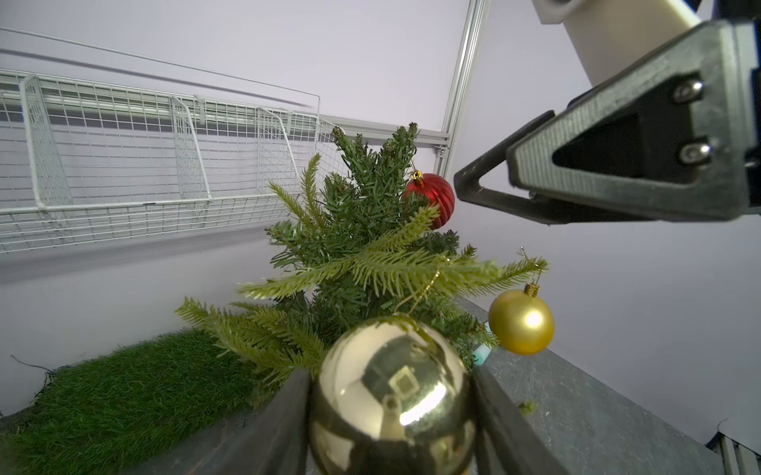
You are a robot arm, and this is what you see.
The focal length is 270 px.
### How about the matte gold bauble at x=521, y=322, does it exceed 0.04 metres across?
yep

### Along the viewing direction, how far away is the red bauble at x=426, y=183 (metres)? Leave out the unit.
0.268

